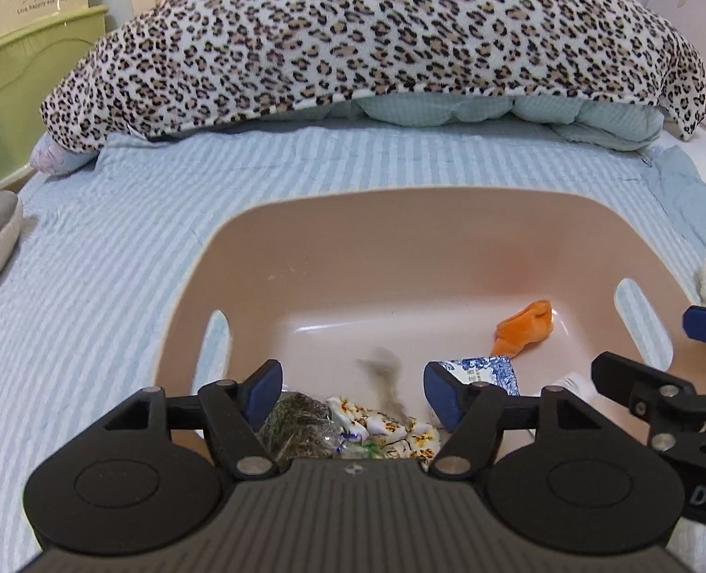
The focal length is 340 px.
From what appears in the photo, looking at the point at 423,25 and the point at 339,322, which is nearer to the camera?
the point at 339,322

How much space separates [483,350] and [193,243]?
31.7 cm

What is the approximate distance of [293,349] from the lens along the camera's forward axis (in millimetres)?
266

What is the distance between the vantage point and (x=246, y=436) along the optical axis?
0.070 meters

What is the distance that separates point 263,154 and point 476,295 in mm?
393

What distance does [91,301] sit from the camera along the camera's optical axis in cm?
29.5

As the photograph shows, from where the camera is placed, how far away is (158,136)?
0.556 m

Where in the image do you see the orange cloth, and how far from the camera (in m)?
(525, 332), 0.230 m

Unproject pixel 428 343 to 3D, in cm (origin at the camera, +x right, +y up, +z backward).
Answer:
(6.0, -4.5, -26.2)

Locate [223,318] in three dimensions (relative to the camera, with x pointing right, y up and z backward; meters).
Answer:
(-0.089, -0.022, -0.222)

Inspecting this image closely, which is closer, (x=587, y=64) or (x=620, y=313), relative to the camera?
(x=620, y=313)

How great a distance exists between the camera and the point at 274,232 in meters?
0.221

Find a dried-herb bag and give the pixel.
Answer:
(299, 425)

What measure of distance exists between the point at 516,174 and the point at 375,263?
12.60 inches

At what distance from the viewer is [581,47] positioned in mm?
358

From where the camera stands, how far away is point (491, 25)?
373 mm

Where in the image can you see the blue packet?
(485,375)

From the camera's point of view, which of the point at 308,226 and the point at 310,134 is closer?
the point at 308,226

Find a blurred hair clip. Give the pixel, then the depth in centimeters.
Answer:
(384, 382), 24.3 centimeters

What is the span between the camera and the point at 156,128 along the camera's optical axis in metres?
0.538

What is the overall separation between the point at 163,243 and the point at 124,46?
508 millimetres

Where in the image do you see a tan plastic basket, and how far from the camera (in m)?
[399,217], 0.223 m
